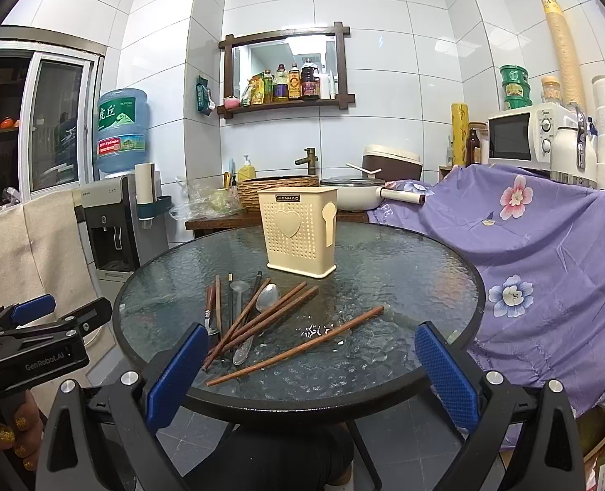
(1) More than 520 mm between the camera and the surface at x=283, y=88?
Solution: Yes
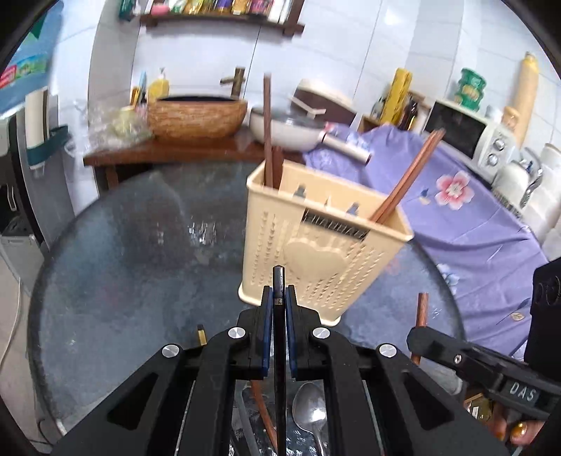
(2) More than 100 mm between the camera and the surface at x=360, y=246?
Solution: Yes
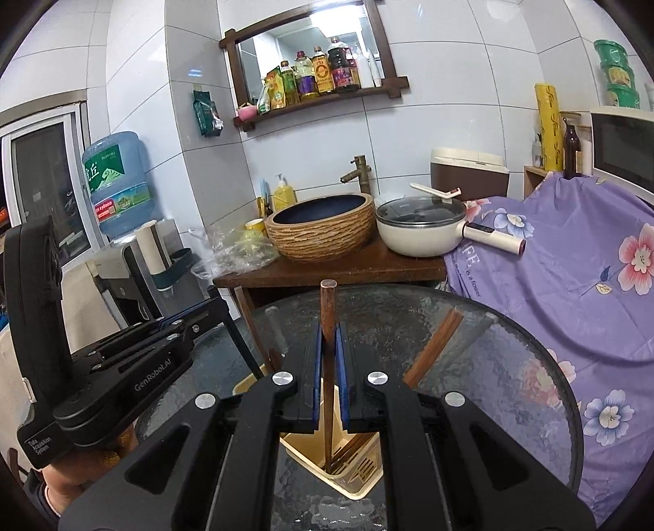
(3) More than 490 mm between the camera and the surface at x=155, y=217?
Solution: Yes
